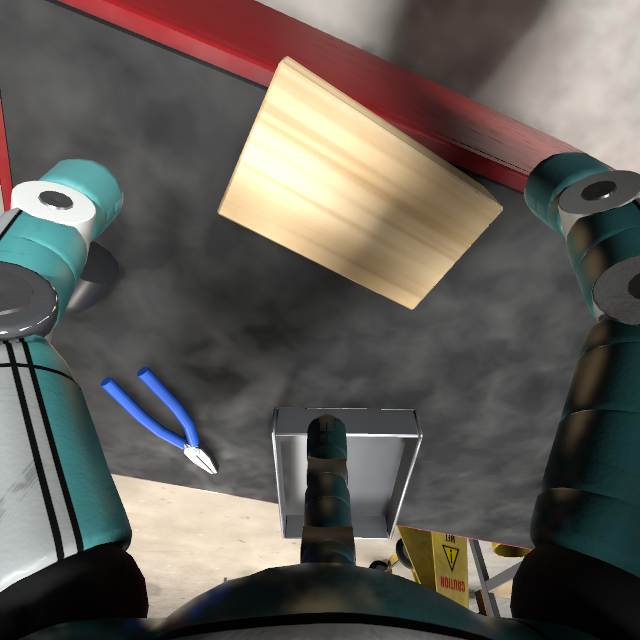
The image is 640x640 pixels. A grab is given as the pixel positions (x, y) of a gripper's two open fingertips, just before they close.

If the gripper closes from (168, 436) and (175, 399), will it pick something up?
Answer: No

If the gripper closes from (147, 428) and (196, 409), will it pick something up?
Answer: Yes

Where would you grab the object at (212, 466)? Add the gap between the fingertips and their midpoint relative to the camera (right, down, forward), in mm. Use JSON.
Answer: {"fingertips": [[149, 435], [207, 413]], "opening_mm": 82, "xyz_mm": [-155, 114, 423]}

